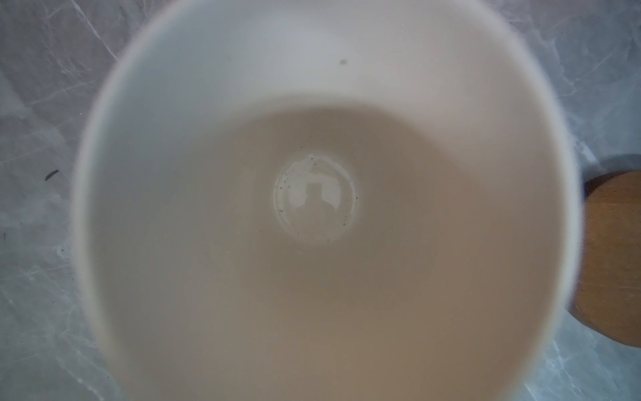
Input: Distance from the spot at pixel <570, 16> to the spot at pixel <319, 343>? (Unit: millimeters) Use a full sentence.
Output: The real-world distance between the spot at pixel <319, 343> and the spot at pixel <570, 16> is approximately 255 millimetres.
Input: What's the length of the vector from the spot at pixel <57, 369> to the spot at pixel <576, 48>? (Unit: millimeters) Use a full sentence.
Output: The vector from the spot at pixel <57, 369> to the spot at pixel <576, 48> has a length of 441 millimetres.
Input: Depth estimate for the spot at pixel <352, 383>, please. (Unit: millimeters) Use a full sentence.
Output: The spot at pixel <352, 383> is at a depth of 64 millimetres.
Input: Estimate the camera's range to the spot at pixel <576, 48>. (Unit: millimeters) Use a full sentence.
Output: The depth at the spot at pixel <576, 48> is 157 millimetres.
Input: Find the distance between the spot at pixel <570, 16> and the camera. (Unit: millimeters) Use a full sentence.
Output: The spot at pixel <570, 16> lies at roughly 157 millimetres from the camera.
Input: For this image, is the camera closer to the spot at pixel <52, 113> or not, when compared with the spot at pixel <319, 343>?
Output: No
Input: does the spot at pixel <569, 18> exceed 70 millimetres in distance from the camera
Output: Yes
Input: How much distance separates the camera from the spot at pixel <57, 369>? (Unit: millimeters) Use a full sentence.
Output: The camera's distance to the spot at pixel <57, 369> comes out to 172 millimetres.
